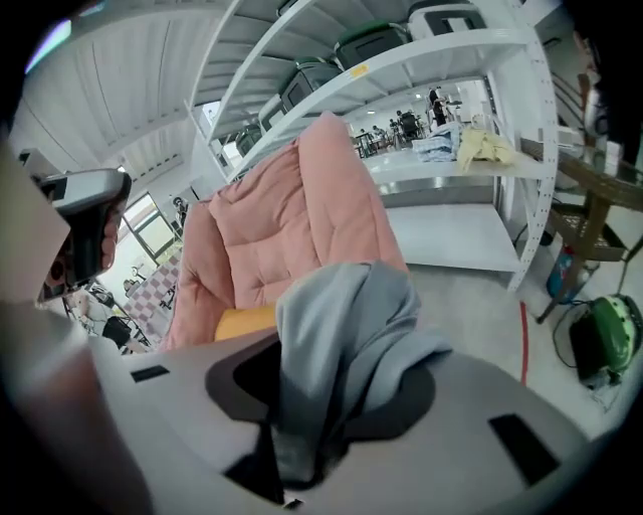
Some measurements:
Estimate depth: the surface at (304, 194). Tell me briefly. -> Along the camera's viewing axis, the surface at (304, 194) is 36.1 centimetres out.
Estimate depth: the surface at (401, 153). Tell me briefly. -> Along the camera's viewing axis, the surface at (401, 153) is 76.4 centimetres out.
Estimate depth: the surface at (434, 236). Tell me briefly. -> Along the camera's viewing axis, the surface at (434, 236) is 80.1 centimetres out.
